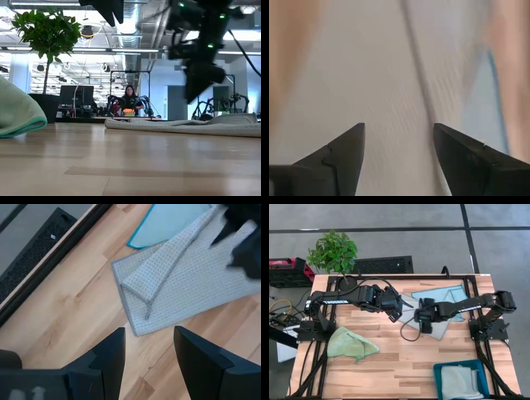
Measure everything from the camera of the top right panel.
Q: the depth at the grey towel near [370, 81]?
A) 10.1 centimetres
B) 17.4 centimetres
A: B) 17.4 centimetres
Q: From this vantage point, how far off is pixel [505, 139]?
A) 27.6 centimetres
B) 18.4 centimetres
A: A) 27.6 centimetres
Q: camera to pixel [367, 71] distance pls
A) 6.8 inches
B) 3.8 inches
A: A) 6.8 inches
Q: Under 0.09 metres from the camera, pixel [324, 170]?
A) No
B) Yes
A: B) Yes
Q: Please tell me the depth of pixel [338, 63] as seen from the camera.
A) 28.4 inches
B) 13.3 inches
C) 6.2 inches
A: C) 6.2 inches
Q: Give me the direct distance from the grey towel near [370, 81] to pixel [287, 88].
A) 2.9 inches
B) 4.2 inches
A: A) 2.9 inches
